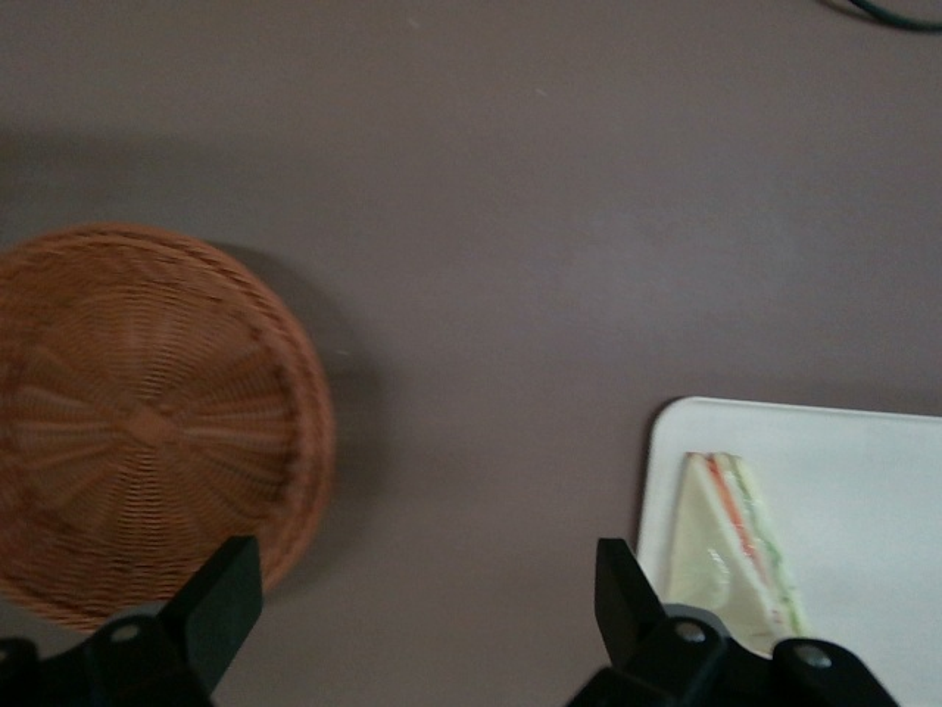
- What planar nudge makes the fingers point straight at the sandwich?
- 22 centimetres to the right, then 15 centimetres down
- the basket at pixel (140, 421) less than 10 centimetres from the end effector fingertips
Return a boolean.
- false
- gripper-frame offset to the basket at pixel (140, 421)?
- 24 centimetres to the left, then 4 centimetres down, then 27 centimetres forward
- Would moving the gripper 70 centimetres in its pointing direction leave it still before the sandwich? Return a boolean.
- false
